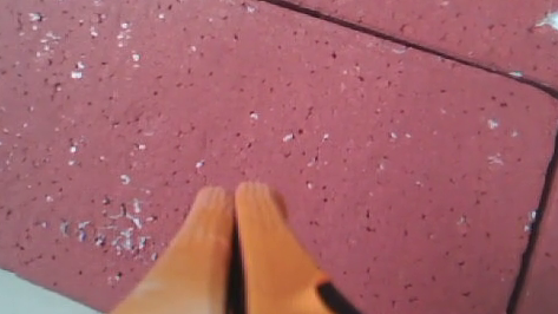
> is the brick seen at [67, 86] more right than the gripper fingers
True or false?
false
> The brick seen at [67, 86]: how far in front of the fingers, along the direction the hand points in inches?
3.7
